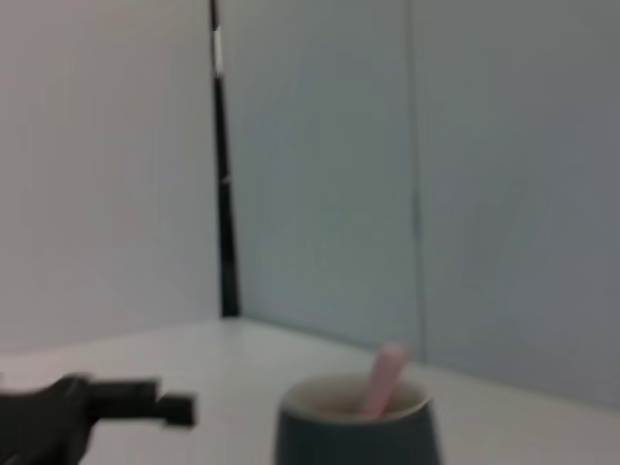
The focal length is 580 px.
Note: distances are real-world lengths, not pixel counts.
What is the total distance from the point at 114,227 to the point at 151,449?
0.46 m

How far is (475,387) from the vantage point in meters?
0.58

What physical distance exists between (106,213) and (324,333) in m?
0.36

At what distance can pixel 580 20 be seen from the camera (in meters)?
0.51

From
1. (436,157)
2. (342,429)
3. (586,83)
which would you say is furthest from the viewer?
(436,157)

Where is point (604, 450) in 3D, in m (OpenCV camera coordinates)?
(0.213, 0.161, 0.437)

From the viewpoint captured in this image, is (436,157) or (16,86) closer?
(436,157)

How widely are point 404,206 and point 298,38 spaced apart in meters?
0.29

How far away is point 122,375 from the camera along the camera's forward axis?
0.67 meters

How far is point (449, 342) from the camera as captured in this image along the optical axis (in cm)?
64.6

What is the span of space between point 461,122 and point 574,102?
0.390ft

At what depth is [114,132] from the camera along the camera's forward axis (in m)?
0.85

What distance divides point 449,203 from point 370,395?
341mm

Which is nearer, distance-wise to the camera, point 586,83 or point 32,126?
point 586,83

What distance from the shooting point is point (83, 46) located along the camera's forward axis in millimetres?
819

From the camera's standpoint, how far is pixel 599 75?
0.50m

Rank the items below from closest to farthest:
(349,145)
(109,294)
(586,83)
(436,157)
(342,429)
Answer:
(342,429) < (586,83) < (436,157) < (349,145) < (109,294)

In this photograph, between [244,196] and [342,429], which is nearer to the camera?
[342,429]

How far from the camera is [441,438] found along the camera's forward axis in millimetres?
468

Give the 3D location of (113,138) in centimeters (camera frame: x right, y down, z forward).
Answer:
(-29.1, -13.8, 84.9)

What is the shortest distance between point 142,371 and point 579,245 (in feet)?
1.59

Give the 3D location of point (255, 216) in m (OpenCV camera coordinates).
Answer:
(-0.097, -0.027, 0.926)

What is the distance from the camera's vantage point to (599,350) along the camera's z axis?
522 millimetres
